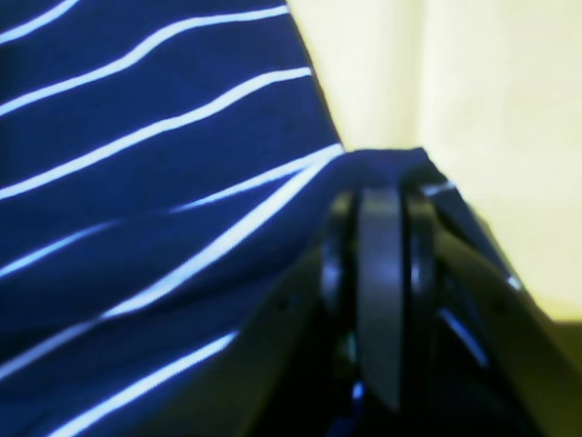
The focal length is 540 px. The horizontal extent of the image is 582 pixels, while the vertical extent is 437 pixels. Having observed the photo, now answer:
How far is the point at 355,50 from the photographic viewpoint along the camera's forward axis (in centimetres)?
17.7

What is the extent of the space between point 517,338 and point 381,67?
0.121m

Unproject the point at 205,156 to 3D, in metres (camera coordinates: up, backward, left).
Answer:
(0.019, -0.171, 0.025)

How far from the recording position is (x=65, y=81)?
19.9 centimetres

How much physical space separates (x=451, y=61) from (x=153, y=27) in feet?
0.345

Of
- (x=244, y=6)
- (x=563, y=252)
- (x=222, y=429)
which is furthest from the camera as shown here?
(x=244, y=6)

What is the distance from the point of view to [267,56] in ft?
0.610

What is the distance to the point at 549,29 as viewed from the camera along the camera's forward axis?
0.163 meters

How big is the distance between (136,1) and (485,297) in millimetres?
176

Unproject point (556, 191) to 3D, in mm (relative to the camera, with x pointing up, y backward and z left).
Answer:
(8, -147, -78)

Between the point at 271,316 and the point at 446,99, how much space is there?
10.8 cm

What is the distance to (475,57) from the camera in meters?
0.166

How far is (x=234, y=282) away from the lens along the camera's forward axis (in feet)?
0.503

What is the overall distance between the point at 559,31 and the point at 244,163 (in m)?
0.108

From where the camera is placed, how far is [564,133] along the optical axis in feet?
0.497

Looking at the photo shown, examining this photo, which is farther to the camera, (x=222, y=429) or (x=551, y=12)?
(x=551, y=12)

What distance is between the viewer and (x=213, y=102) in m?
0.180

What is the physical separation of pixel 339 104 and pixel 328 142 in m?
0.014

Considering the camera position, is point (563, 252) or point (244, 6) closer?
point (563, 252)

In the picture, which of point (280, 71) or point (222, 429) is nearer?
point (222, 429)

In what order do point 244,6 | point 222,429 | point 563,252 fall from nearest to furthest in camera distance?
point 222,429 < point 563,252 < point 244,6

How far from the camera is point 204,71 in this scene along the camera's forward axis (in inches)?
7.42

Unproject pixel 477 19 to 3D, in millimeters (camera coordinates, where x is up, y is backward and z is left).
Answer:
(65, -169, -61)
